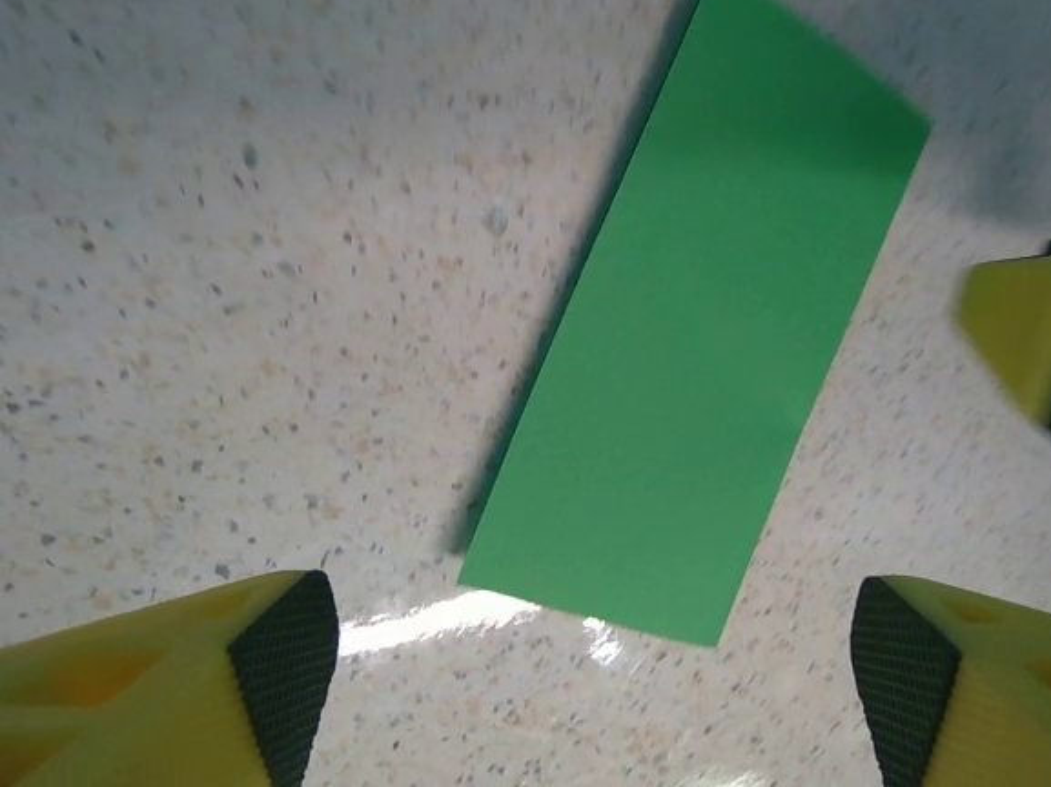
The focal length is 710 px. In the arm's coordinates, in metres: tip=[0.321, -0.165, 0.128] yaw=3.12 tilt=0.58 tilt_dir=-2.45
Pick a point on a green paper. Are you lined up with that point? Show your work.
Green paper: at (751, 214)
Where the gripper would land: (409, 432)
Gap right in the image ≈ 0.113 m
Gap up in the image ≈ 0.063 m
Image right, in the arm's axes = (cos(yaw), sin(yaw)) = (cos(3.12), sin(3.12)) = (-1.000, 0.022)
Image up, in the arm's axes = (-sin(yaw), cos(yaw)) = (-0.022, -1.000)
Move = gap right × image right + gap up × image up = 0.113 × (-1.000, 0.022) + 0.063 × (-0.022, -1.000) = (-0.114, -0.061) m
Target = tip + move = (0.321, -0.165) + (-0.114, -0.061) = (0.207, -0.226) m
Distance to move = √((-0.114)² + (-0.061)²) = 0.129 m
Lined up (within 0.02 m)? 0.129 ≥ 0.02, so no
